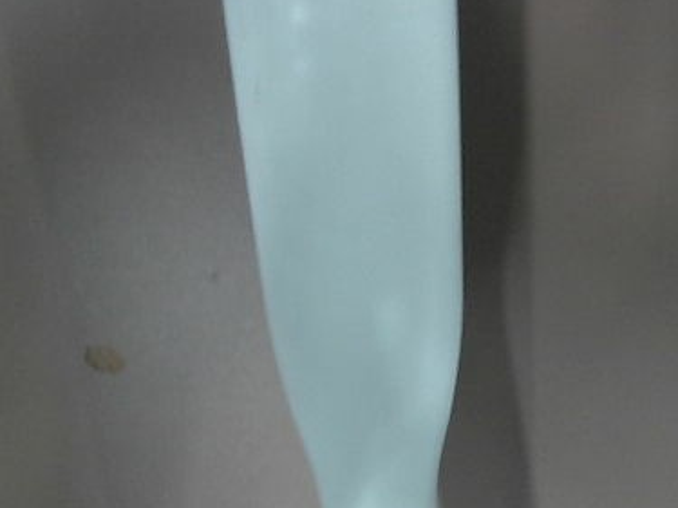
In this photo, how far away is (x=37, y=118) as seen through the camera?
0.682 feet

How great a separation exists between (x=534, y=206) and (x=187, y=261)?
8.9 cm

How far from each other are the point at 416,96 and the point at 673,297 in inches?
3.99

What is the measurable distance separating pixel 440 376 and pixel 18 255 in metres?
0.11

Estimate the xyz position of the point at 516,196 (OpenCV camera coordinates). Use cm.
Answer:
(4.5, -1.5, 21.0)

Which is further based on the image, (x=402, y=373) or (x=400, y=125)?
(x=402, y=373)

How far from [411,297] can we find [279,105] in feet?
0.16

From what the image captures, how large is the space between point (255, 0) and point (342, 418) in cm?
9.0

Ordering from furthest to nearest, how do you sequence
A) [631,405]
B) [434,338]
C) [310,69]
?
1. [631,405]
2. [434,338]
3. [310,69]

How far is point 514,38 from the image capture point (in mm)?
198

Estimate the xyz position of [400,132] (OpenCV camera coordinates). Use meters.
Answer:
(0.012, -0.023, 0.163)

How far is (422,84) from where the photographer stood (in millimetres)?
161

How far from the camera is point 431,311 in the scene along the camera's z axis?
0.589ft

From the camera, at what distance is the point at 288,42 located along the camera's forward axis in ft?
0.51

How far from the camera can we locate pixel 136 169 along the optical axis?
8.30 inches

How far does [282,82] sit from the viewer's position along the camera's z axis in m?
0.16

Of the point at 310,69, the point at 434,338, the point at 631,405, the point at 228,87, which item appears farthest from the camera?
the point at 631,405

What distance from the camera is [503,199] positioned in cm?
21.0

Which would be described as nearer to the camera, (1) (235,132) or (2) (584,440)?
(1) (235,132)

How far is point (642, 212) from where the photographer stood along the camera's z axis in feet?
0.69

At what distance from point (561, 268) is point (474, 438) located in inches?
2.14

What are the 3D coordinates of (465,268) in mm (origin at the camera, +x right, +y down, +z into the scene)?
(33, 4, 216)

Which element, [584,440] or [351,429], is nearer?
[351,429]
